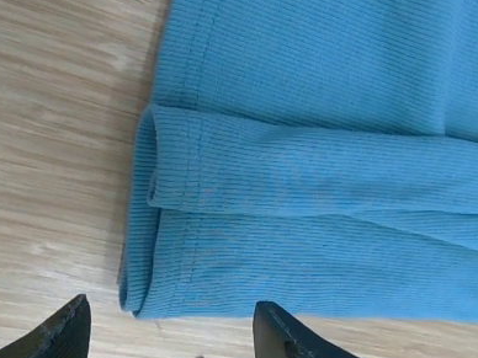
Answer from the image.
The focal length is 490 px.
The distance from the fingertips to the cloth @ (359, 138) is 9.6 cm.
